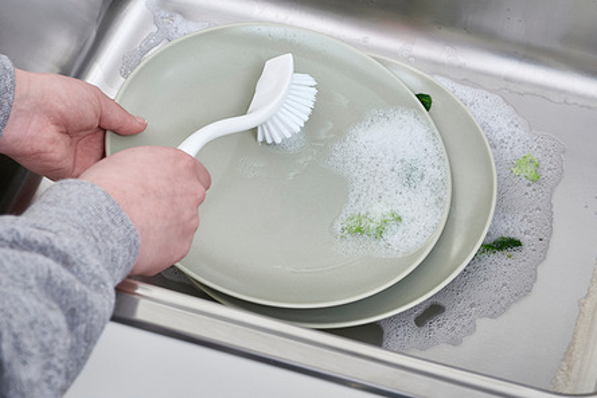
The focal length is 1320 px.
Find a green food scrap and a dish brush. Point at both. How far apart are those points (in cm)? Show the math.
Green food scrap: at (370, 225), depth ~ 92.2 cm
Dish brush: at (266, 108), depth ~ 94.0 cm
Offset across the image ~ 10.9 cm
Depth offset = 94.0 - 92.2 = 1.8 cm
Straight-line distance = sqrt(offset across the image**2 + depth offset**2) = sqrt(10.9**2 + 1.8**2) = 11.0 cm
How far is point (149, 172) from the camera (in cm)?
81.5
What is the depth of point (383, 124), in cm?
97.2
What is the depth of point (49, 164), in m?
0.888
